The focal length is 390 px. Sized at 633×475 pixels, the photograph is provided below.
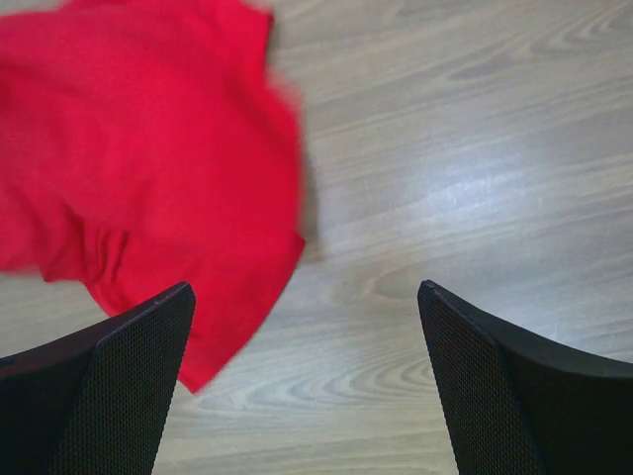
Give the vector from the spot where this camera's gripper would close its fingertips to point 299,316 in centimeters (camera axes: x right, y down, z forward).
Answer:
(-1.0, 4.1, 15.9)

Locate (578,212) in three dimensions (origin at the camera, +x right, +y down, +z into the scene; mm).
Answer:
(180, -19, 267)

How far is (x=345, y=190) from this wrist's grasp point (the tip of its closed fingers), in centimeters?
16.4

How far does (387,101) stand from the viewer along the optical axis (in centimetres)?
29.4

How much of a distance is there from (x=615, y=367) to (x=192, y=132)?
1.020ft

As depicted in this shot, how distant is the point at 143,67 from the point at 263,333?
0.232 m

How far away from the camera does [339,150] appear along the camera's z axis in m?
0.301

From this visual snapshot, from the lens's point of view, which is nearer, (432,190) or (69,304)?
(432,190)

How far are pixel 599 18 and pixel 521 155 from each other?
105mm

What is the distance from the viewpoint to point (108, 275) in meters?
0.333

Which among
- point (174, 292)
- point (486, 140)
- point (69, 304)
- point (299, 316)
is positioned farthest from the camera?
point (69, 304)

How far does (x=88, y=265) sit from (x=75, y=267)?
0.011 m

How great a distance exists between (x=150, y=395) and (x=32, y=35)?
0.346 meters

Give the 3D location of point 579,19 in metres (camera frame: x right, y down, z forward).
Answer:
(0.181, -0.153, 0.267)

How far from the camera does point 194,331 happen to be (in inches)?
12.60

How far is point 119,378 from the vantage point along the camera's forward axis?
0.096 metres

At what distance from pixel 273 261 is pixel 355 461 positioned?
168 millimetres

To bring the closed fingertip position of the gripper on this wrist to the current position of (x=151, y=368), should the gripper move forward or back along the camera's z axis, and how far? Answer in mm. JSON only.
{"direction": "back", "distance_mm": 35}

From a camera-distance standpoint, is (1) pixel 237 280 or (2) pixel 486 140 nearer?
(2) pixel 486 140

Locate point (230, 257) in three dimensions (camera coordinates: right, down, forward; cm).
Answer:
(-7.2, 1.5, 31.5)

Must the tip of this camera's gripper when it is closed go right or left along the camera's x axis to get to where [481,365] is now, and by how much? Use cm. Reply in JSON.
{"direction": "right", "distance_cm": 4.6}

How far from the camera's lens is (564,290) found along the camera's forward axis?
0.883 ft

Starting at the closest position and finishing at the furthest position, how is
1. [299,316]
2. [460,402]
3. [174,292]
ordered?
1. [460,402]
2. [174,292]
3. [299,316]

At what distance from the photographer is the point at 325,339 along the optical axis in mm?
304

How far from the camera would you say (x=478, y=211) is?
281 mm

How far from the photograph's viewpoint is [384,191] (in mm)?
294
